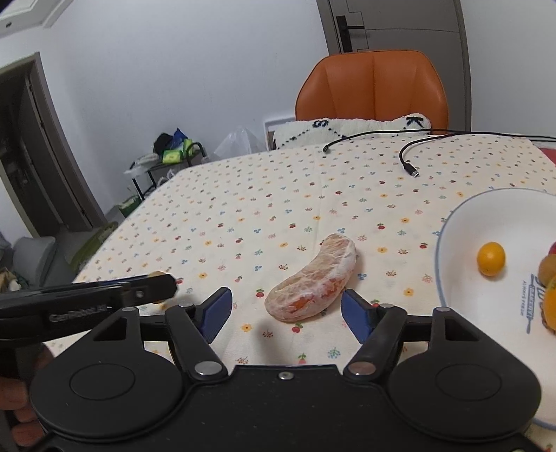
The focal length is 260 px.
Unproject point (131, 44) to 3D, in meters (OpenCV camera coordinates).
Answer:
(-1.120, -1.369, 1.392)

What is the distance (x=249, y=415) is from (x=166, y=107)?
6.756 feet

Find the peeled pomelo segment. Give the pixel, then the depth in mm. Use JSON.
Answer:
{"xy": [311, 282], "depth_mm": 175}

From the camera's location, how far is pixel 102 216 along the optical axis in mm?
2294

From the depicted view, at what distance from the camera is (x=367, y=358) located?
59 mm

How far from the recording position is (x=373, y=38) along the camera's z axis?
3.785 ft

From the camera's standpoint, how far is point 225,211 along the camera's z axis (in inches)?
12.89

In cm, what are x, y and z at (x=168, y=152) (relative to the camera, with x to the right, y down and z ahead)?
(-77.2, -52.1, 169.0)

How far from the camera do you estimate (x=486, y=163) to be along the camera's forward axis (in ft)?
0.876

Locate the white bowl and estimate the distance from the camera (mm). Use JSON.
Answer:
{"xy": [451, 265], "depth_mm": 138}

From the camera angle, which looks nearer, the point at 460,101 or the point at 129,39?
the point at 460,101

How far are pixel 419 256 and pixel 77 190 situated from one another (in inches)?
114.47

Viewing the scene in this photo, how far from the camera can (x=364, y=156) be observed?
36.5 cm

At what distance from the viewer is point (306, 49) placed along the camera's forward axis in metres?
1.298

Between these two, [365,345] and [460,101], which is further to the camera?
[460,101]

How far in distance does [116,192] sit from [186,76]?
57.77 inches

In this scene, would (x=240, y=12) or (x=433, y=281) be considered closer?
(x=433, y=281)

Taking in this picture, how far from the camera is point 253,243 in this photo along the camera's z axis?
0.849ft

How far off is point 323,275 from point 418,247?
91 mm

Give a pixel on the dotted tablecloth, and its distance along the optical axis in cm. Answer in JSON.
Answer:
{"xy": [279, 195], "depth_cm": 32.8}
